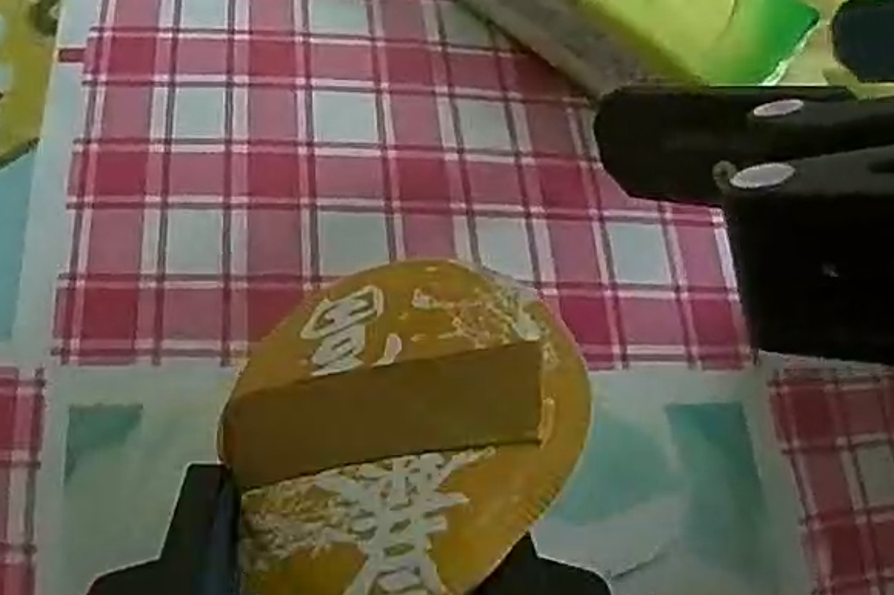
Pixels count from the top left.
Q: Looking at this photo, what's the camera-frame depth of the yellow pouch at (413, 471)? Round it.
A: Approximately 10 centimeters
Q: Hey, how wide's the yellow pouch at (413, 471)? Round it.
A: Approximately 5 centimeters
